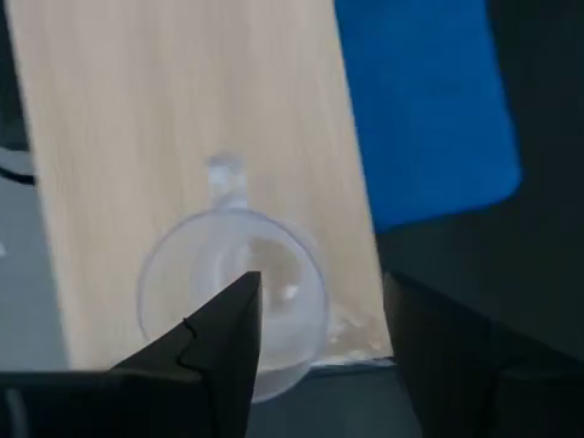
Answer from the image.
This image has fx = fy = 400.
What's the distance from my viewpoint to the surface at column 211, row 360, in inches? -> That's 2.4 inches.
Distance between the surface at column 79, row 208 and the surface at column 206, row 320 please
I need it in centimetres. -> It comes to 19.7 centimetres.
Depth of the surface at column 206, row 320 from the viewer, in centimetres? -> Maybe 7.5 centimetres.
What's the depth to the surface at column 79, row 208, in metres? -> About 0.235 metres from the camera.
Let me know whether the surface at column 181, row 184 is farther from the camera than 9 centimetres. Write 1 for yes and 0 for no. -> 1
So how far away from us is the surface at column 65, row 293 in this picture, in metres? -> 0.236 metres from the camera.
